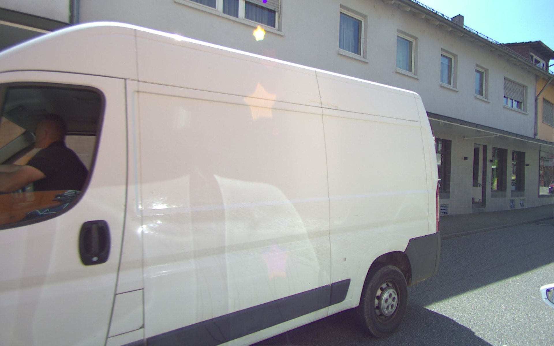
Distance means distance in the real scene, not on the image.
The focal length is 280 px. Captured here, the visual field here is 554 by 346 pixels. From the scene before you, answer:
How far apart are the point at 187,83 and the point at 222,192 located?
28.3 inches

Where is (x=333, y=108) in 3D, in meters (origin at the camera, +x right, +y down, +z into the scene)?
(0.47, -0.56, 2.48)

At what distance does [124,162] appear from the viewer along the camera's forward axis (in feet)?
6.18

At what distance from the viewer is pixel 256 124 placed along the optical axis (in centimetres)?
210

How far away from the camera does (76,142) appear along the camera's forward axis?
1567 mm

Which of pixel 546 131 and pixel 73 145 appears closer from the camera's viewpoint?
pixel 73 145

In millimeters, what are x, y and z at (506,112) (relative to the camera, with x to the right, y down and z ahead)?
(10805, -2888, 13501)

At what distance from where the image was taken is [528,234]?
782cm

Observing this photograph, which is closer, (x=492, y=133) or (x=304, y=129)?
(x=304, y=129)

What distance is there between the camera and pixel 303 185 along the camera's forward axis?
2.25 metres

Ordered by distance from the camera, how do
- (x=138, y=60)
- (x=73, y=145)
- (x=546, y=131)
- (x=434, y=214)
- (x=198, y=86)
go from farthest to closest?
(x=546, y=131)
(x=434, y=214)
(x=198, y=86)
(x=138, y=60)
(x=73, y=145)

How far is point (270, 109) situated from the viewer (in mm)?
2140

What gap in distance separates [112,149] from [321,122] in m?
1.62

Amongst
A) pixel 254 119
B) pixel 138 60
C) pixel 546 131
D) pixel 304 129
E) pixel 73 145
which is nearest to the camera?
pixel 73 145

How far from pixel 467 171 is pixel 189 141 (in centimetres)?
1305

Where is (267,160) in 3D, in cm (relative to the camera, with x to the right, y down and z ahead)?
(-8, -11, 211)

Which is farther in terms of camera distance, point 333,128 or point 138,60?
point 333,128

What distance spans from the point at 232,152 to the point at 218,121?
0.72ft

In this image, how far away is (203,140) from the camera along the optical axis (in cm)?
181

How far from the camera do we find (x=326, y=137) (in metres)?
2.42

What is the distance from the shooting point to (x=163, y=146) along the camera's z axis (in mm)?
3336

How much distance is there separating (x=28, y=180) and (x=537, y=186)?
24007mm

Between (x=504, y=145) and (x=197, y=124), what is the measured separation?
52.8 ft
